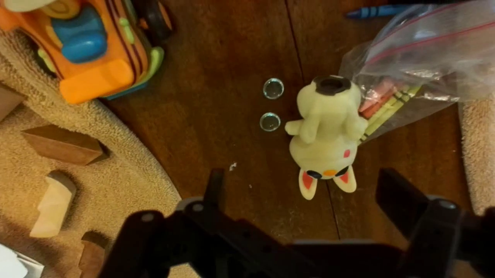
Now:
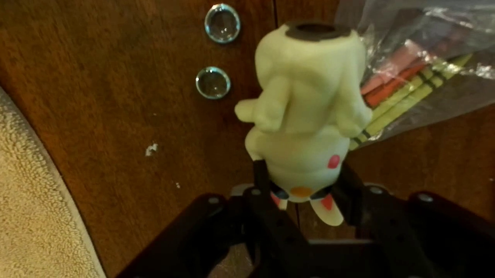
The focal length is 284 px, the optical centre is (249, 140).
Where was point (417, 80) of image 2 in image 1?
[392, 99]
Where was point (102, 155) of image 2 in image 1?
[203, 174]
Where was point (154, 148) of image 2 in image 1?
[235, 165]
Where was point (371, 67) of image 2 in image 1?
[364, 96]
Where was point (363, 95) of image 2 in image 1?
[361, 113]
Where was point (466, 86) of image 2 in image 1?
[420, 104]
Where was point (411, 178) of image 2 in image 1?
[400, 158]
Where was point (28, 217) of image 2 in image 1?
hidden
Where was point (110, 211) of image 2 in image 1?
hidden
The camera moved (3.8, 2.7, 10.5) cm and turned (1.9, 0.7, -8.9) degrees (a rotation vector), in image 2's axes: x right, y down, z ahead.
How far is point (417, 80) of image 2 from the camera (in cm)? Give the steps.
In image 1: (392, 99)
Lens distortion: small
Without the rotation = (392, 99) rotated by (-1.9, -0.7, 8.9) degrees = (391, 131)
Shift in y = 131 - 80 = 51 px
Pixels from centre = 131 - 140 = -9 px
Depth = (focal length · move down - pixels from centre · move ahead) / shift = (284 · 2.7 - (-9) · 10.5) / 51 = (766.8 - (-94.5)) / 51 = 861.3 / 51 = 16.9 cm
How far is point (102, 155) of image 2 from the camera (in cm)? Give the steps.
In image 1: (203, 174)
Lens distortion: small
Without the rotation = (203, 174) rotated by (-1.9, -0.7, 8.9) degrees = (194, 176)
Shift in x = 194 - 102 = 92 px
Pixels from centre = 194 - 249 = -55 px
Depth = (focal length · move right - pixels from centre · move ahead) / shift = (284 · 3.8 - (-55) · 10.5) / 92 = (1079.2 - (-577.5)) / 92 = 1656.7 / 92 = 18.0 cm
